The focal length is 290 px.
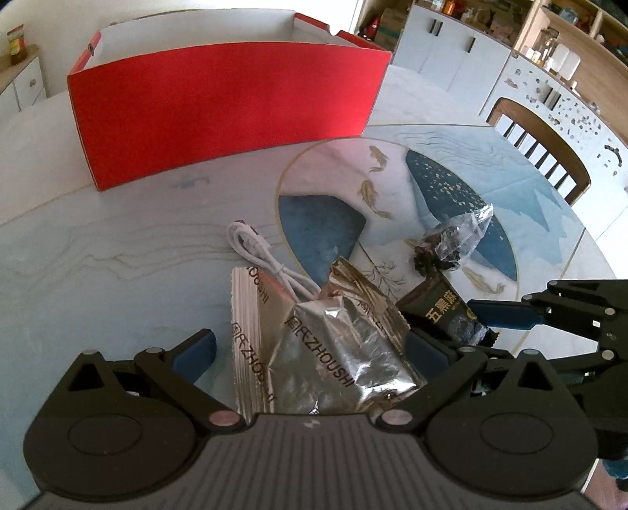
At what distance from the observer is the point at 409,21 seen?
5.816 feet

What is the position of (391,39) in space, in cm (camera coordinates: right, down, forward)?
(72.3, -201.4, 202.0)

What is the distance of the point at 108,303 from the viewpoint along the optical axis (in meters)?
0.15

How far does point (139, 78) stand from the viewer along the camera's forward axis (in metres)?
0.14

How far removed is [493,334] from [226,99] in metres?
0.25

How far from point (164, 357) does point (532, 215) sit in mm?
434

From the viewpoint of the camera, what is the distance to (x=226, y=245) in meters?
0.19

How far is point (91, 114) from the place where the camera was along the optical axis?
0.460 feet

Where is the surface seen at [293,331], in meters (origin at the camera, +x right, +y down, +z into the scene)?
(-0.008, 0.030, 0.124)

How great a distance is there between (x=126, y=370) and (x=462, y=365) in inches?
4.23

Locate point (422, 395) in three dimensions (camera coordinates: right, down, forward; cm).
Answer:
(2.8, 3.4, 6.6)

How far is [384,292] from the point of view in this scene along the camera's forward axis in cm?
19.6

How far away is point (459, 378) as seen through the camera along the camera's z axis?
0.07 meters

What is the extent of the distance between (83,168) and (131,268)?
14.1cm

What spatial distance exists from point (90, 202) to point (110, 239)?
0.05 meters

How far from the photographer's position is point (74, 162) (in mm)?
209

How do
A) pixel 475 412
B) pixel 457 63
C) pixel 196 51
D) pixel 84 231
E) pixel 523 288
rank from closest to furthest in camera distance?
pixel 475 412 < pixel 196 51 < pixel 84 231 < pixel 523 288 < pixel 457 63

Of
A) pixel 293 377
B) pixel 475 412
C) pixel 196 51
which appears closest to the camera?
pixel 475 412

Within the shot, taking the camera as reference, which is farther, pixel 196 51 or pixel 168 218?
pixel 168 218

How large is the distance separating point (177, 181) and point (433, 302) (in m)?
0.21

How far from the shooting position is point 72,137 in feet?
0.75

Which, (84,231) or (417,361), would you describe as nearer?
(417,361)

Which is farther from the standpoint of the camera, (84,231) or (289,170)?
(289,170)
